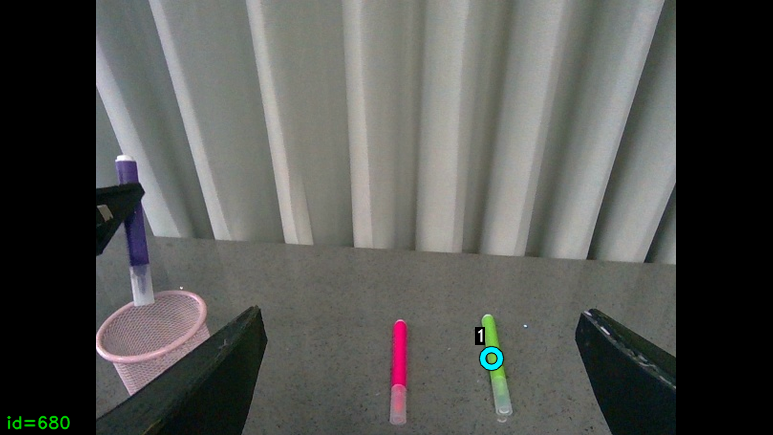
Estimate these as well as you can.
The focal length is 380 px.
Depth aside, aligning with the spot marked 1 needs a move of one hundred eleven millimetres to the right and two hundred sixty millimetres down.
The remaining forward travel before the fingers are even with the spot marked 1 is two hundred nineteen millimetres.
